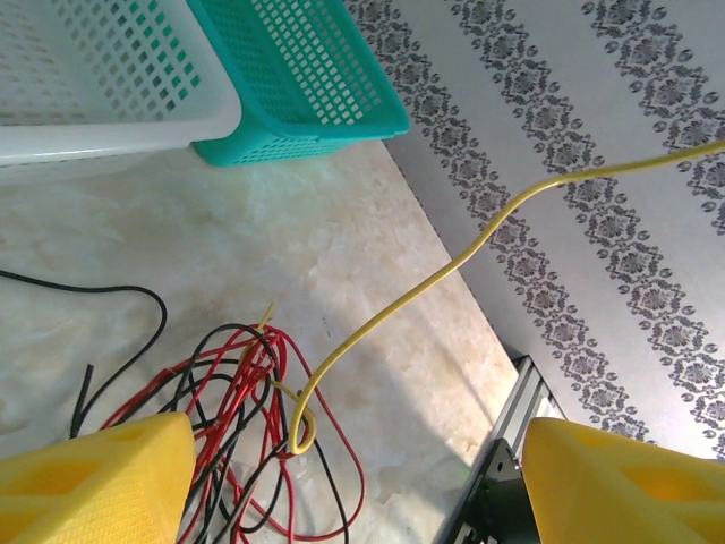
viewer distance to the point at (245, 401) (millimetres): 325
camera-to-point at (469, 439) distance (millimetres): 520
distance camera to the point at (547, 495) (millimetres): 84
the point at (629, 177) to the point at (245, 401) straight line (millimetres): 572
